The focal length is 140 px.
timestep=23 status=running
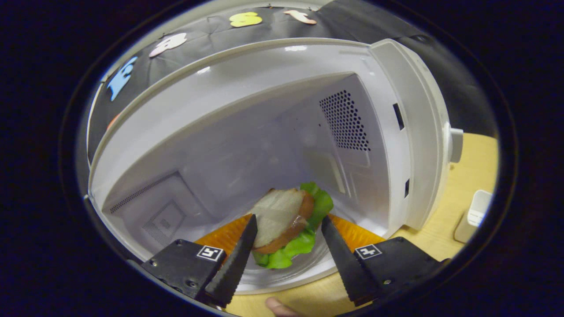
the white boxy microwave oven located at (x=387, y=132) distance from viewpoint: 3 inches
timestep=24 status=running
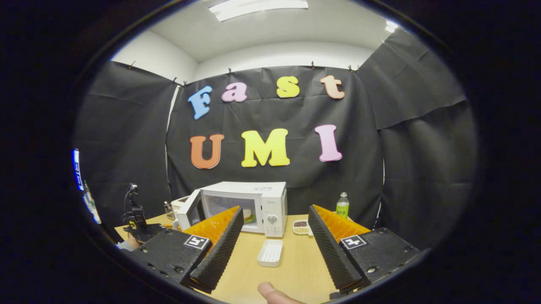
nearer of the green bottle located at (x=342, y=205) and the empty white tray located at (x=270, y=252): the empty white tray
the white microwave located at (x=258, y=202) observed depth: 21 inches
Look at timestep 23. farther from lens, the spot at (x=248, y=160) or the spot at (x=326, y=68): the spot at (x=248, y=160)
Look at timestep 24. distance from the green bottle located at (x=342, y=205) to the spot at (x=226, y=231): 24 inches
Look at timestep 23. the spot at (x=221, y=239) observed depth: 3 inches
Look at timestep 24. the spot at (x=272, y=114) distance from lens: 40 inches
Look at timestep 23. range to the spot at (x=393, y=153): 3 inches
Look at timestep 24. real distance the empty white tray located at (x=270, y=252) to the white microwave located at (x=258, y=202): 10 inches
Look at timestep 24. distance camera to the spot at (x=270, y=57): 44 inches
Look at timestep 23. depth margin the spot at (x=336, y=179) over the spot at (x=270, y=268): 4 inches
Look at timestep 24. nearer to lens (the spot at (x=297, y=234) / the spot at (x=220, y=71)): the spot at (x=297, y=234)
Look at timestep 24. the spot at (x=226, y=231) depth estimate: 4 inches
